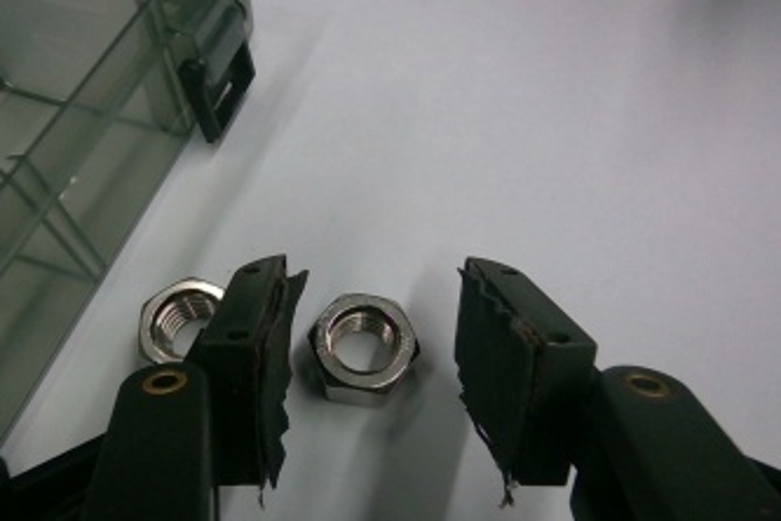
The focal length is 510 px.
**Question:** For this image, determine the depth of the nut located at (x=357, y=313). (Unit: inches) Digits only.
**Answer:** 4.3

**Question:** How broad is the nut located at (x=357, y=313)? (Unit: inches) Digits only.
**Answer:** 0.8

